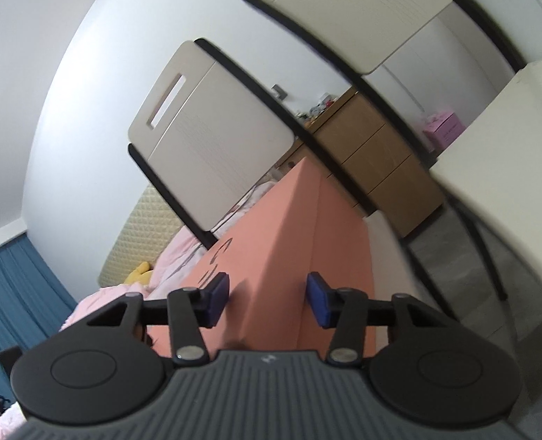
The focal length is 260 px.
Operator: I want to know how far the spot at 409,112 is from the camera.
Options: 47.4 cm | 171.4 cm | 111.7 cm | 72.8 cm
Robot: 111.7 cm
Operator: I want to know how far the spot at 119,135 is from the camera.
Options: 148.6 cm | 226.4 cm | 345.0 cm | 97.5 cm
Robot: 148.6 cm
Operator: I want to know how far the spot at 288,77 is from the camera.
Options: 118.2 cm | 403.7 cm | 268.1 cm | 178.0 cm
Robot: 118.2 cm
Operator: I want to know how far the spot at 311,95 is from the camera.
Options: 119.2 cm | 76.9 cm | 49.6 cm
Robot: 119.2 cm
